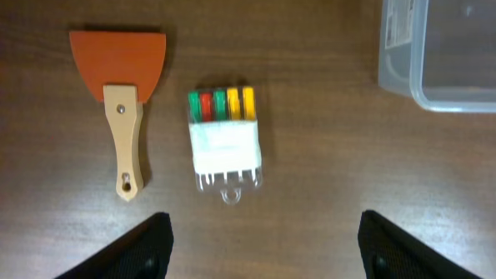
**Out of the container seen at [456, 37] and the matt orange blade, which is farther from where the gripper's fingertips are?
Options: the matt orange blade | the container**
the container

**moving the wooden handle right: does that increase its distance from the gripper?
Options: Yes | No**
No

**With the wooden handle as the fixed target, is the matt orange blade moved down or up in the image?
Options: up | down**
down

